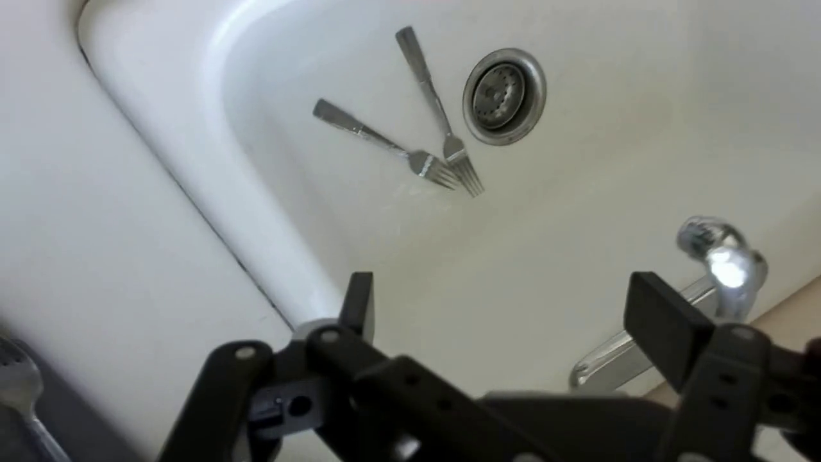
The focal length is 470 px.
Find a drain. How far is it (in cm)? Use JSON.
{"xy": [504, 96], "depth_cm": 57.1}
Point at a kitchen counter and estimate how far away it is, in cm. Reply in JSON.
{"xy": [129, 256], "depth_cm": 31.1}
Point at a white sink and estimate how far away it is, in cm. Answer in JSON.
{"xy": [160, 96], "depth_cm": 27.1}
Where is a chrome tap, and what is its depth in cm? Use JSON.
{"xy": [728, 266], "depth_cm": 25.8}
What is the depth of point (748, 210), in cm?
61.7
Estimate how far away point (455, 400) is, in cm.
8.6
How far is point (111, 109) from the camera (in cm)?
27.7
